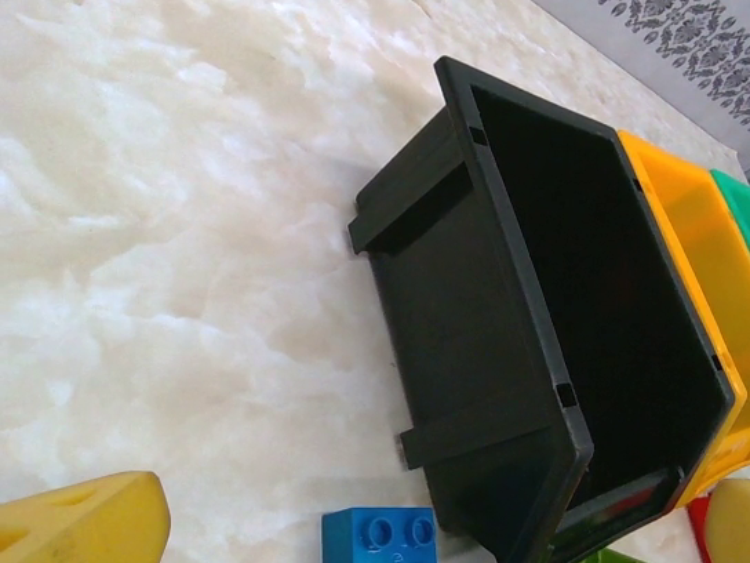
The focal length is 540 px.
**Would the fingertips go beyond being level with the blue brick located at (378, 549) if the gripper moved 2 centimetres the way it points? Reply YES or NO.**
NO

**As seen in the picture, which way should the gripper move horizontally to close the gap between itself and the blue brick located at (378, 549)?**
left

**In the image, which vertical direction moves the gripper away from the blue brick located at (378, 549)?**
up

